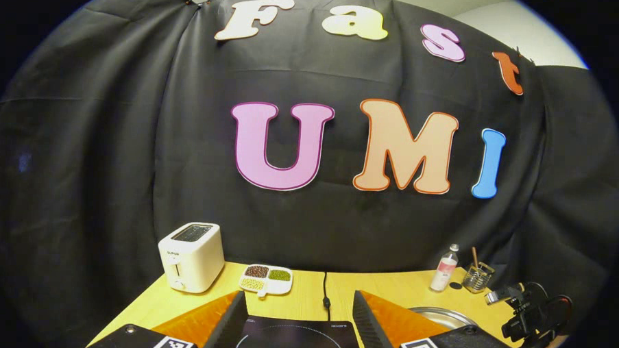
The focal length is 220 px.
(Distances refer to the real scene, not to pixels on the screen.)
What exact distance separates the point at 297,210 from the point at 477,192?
25.77 inches

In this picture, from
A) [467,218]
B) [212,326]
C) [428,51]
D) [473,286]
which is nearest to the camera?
[212,326]

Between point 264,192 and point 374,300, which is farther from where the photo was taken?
point 264,192

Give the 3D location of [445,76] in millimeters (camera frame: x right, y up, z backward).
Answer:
(470, 402, -582)

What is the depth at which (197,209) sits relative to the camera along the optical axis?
0.660 m

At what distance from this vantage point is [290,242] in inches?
26.22

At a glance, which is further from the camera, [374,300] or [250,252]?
[250,252]

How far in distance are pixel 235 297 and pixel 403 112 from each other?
0.663 meters

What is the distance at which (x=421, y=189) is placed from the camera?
2.062 ft

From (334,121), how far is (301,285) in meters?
0.558

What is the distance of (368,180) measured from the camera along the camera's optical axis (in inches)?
24.70

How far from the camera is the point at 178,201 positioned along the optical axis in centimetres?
65.1

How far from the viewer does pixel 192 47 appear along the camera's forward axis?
622mm

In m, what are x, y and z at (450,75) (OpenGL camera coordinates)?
(0.494, 0.415, -0.580)

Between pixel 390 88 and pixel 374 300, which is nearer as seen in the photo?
pixel 374 300

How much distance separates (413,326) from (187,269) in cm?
51.5

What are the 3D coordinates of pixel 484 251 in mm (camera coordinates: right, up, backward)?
(766, -347, -665)

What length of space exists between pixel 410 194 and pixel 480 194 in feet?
1.033

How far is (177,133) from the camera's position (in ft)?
2.079

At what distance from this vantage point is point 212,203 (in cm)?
65.9

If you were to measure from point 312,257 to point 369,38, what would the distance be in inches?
34.16

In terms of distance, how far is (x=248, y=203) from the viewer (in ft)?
2.152

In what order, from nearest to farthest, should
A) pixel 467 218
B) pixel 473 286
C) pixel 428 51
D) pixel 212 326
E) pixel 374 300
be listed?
pixel 212 326, pixel 374 300, pixel 473 286, pixel 428 51, pixel 467 218
